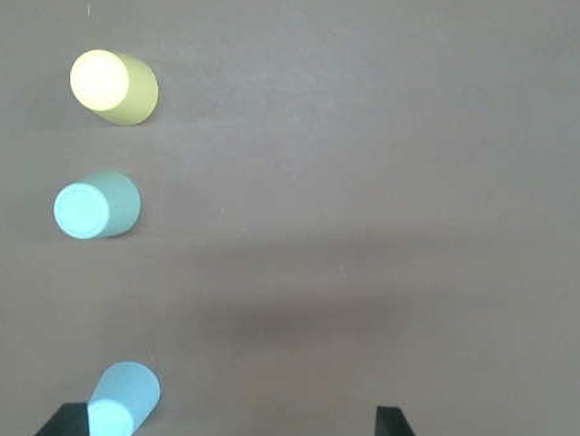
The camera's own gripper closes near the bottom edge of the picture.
Input: How much further along its pointing direction must the tool tip go to reach the level of the light blue cup at <99, 206>?
Output: To be level with the light blue cup at <99, 206>, the gripper must still advance 32.7cm.
Input: How far to the side of the end effector does the light blue cup at <99, 206> lie?
Output: In the left-right direction, the light blue cup at <99, 206> is displaced from the claw by 15.4cm to the left.
Input: What is the vertical displacement of the light blue cup at <99, 206> from the gripper axis in the gripper frame?
Output: Aligning the fingers with the light blue cup at <99, 206>, as seen in the wrist camera, takes a vertical move of 5.6cm up.
